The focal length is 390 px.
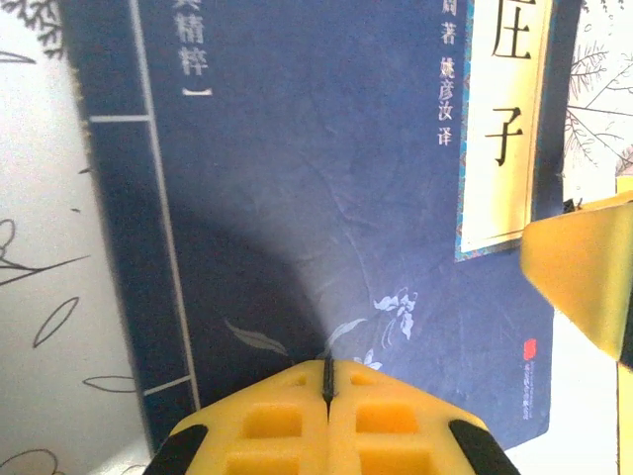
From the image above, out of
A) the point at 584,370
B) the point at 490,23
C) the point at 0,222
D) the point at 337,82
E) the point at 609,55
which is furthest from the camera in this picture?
the point at 584,370

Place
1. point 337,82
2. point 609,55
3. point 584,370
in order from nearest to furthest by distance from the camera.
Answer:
point 337,82, point 609,55, point 584,370

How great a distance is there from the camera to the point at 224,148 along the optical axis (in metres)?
0.081

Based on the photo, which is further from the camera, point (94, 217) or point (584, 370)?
point (584, 370)

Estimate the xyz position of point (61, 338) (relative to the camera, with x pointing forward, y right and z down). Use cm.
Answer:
(7.2, -4.9, 1.9)

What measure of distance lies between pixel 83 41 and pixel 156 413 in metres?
0.074

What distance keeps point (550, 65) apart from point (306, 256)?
0.363 feet

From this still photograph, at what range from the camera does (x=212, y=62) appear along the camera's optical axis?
0.077 metres

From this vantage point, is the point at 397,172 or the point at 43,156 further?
the point at 397,172

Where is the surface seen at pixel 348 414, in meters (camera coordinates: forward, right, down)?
(0.067, 0.005, 0.031)

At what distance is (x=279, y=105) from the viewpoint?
85 mm

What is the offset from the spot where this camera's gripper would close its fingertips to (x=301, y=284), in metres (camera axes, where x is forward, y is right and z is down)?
(0.002, -0.006, -0.023)

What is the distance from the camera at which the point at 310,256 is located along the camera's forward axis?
0.096m

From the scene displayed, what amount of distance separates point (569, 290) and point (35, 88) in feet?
0.392

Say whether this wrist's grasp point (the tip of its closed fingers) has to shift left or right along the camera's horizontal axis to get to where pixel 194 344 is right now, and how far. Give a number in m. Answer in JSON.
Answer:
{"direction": "left", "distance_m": 0.029}

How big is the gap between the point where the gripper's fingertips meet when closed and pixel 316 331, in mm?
12

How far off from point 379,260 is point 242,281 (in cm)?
3.9

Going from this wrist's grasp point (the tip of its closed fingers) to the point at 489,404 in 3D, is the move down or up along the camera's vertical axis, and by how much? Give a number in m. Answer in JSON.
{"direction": "down", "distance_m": 0.028}

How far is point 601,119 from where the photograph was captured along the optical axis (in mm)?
153

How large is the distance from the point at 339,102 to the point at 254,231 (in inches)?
1.46

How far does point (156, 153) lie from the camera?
7.5 cm

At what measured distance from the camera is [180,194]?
0.256ft

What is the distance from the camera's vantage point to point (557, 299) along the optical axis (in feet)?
0.326

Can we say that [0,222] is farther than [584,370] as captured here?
No

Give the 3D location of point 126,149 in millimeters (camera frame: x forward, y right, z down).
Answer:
(72, -36, -17)

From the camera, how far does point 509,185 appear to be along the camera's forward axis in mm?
130

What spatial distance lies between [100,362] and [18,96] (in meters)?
0.050
